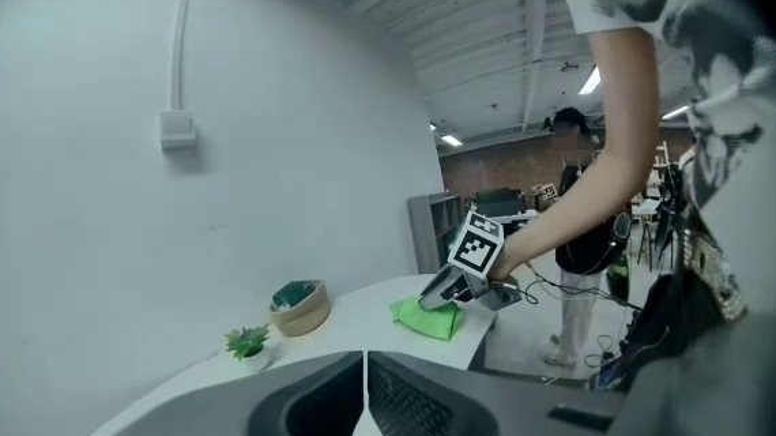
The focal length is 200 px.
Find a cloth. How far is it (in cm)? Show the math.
Position in the image: (424, 318)
Edge pixels: (392, 314), (461, 324)
Span in pixels = sqrt((461 - 392)^2 + (324 - 314)^2) = 70 px
True span: about 14.6 cm
Distance from the camera = focal length * true span / span in pixels = 200 * 14.6 / 70 = 41.7 cm
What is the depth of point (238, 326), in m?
0.501
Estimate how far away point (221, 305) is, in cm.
47.2
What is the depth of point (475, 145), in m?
4.625
